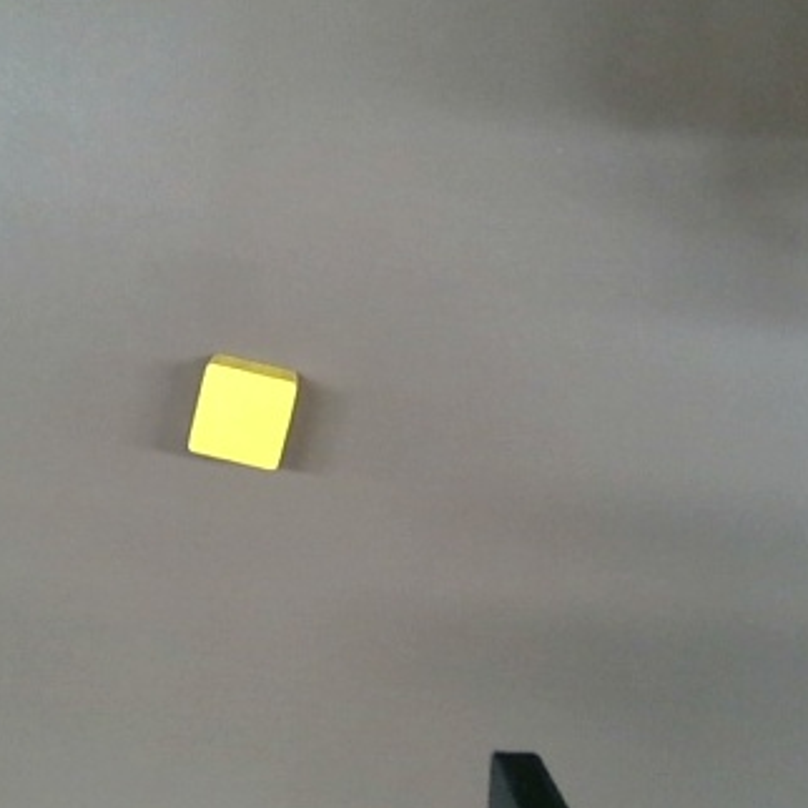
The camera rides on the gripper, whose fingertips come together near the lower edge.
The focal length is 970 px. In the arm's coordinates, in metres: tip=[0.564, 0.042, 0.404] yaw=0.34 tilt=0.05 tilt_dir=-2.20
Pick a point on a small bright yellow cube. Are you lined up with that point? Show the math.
Small bright yellow cube: pixel (247, 395)
Where the gripper would land: (278, 437)
Offset right in the picture ≈ -0.016 m
Offset up in the picture ≈ 0.023 m
Picture right, in the arm's axes = (cos(yaw), sin(yaw)) = (cos(0.34), sin(0.34)) = (0.943, 0.333)
Picture up, in the arm's axes = (-sin(yaw), cos(yaw)) = (-0.333, 0.943)
Move = offset right · picture right + offset up · picture up = -0.016 · (0.943, 0.333) + 0.023 · (-0.333, 0.943) = (-0.023, 0.016) m
New position = tip + move = (0.564, 0.042) + (-0.023, 0.016) = (0.541, 0.058) m
Distance to move = √((-0.023)² + 0.016²) = 0.028 m
Lined up (within 0.02 m)? 0.028 ≥ 0.02, so no
